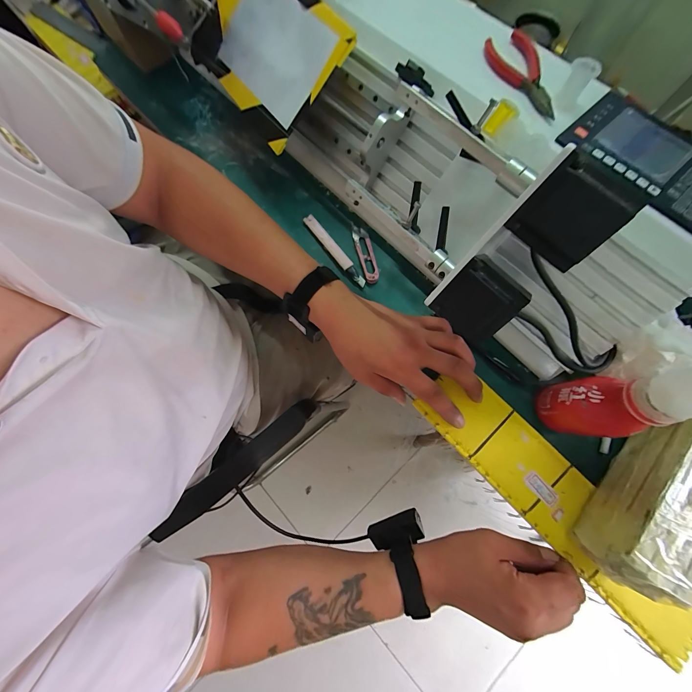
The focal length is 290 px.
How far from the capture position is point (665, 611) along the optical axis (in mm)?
294

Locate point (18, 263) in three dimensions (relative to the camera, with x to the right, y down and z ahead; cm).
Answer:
(-18.0, -4.5, 16.0)

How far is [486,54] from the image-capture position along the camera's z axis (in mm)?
324

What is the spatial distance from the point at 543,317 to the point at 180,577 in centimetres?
43.5

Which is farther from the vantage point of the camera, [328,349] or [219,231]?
[328,349]

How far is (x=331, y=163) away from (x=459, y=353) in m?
0.308

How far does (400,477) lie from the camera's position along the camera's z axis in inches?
40.80

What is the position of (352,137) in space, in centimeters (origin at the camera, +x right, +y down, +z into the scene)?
(0.8, -26.7, 37.4)

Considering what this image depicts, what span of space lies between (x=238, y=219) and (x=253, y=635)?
44.4 cm

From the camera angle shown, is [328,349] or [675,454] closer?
[675,454]

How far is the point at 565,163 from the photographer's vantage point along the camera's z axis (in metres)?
0.186

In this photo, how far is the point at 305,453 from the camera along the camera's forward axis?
1.080 meters

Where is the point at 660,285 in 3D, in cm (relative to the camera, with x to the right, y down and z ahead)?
(28.8, -5.6, 26.7)

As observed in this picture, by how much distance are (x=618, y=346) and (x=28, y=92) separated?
55.6 cm

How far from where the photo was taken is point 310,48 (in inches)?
13.41

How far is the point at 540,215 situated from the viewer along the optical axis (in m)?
0.199

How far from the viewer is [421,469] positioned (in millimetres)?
1063

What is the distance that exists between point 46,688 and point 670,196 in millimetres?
578

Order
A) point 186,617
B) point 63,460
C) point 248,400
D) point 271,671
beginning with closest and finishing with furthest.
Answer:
point 63,460, point 186,617, point 248,400, point 271,671

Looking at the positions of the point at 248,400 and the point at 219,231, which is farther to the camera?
the point at 248,400

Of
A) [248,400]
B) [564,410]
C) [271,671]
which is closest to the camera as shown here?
[564,410]

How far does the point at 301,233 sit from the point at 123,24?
1.487 feet

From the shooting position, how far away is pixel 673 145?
0.954 feet
